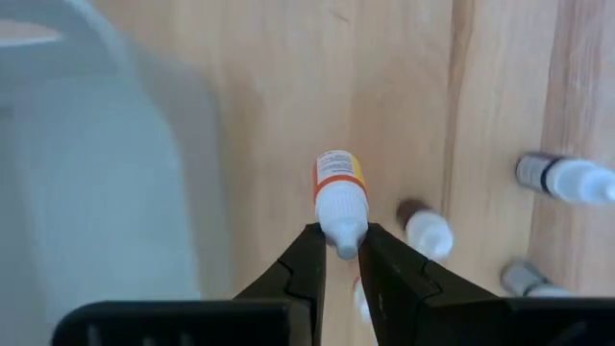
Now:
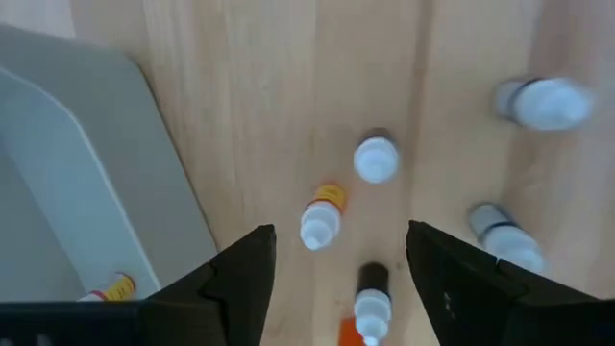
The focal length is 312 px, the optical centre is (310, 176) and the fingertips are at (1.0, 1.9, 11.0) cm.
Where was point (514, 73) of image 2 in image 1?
[530, 149]
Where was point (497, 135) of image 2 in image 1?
[521, 201]
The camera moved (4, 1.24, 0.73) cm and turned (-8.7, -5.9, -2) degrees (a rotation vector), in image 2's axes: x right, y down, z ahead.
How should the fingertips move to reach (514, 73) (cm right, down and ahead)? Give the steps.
Match in image 1: (530, 149)
Lens distortion: small
Without the rotation = (530, 149) rotated by (8.7, 5.9, 2) degrees = (590, 105)
Parallax in x = 590 - 514 = 76 px
Pixels from centre = 590 - 310 = 280 px
Depth = (focal length * move right - pixels from centre * move ahead) / parallax = (312 * 4 - 280 * 0.73) / 76 = (1248 - 204.4) / 76 = 1043.6 / 76 = 13.7 cm
Right of the camera: about 9.1 cm
Down from the camera: about -4.6 cm
From the fingertips = (right, down, depth) - fingertips = (9.1, -4.6, 13.7) - (1.0, 1.9, 11.0) = (8.1, -6.5, 2.7) cm
Between the fingers? no
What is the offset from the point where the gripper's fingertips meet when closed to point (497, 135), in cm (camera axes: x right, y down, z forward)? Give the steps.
Match in image 1: (521, 201)
Lens distortion: small
Without the rotation = (521, 201) rotated by (8.7, 5.9, 2) degrees = (571, 162)
Parallax in x = 571 - 497 = 74 px
Pixels from centre = 571 - 310 = 261 px
Depth = (focal length * move right - pixels from centre * move ahead) / parallax = (312 * 4 - 261 * 0.73) / 74 = (1248 - 190.53) / 74 = 1057.47 / 74 = 14.3 cm
Right of the camera = (x - centre x) * depth / focal length = (497 - 310) * 14.3 / 312 = 8.6 cm
Down from the camera = (y - centre y) * depth / focal length = (135 - 176) * 14.3 / 312 = -1.9 cm
From the fingertips = (right, down, depth) - fingertips = (8.6, -1.9, 14.3) - (1.0, 1.9, 11.0) = (7.6, -3.8, 3.3) cm
Between the fingers? no
